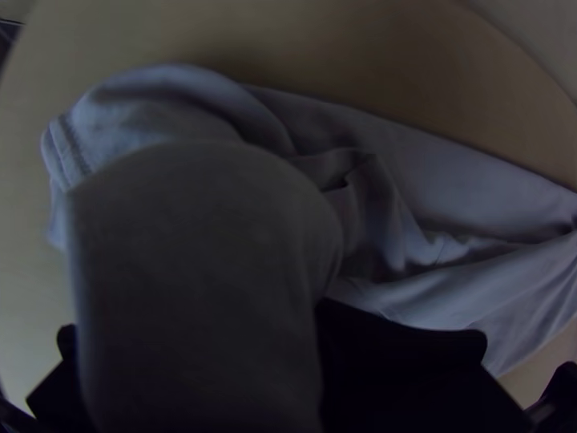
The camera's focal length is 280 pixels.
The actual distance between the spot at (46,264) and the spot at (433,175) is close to 0.250m.
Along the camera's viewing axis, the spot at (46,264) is 0.117m out.
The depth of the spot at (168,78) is 0.100m.
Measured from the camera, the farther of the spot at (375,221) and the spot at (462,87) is the spot at (462,87).
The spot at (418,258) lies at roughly 0.132m from the camera.
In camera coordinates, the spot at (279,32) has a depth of 0.146m.
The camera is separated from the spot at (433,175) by 0.163m.
